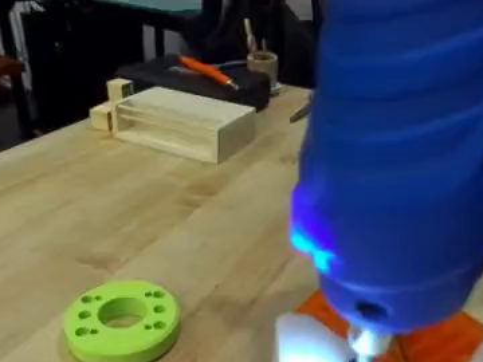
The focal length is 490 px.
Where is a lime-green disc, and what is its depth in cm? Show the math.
Location: (113, 345)
Edges: (63, 325), (177, 325)
Size in the image = 177 - 63 = 114 px
True size ~ 8.6 cm
Depth = focal length * true size / size in the image = 490 * 8.6 / 114 = 37.0 cm
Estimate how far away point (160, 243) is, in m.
0.509
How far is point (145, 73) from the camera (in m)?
0.833
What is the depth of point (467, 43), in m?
0.085
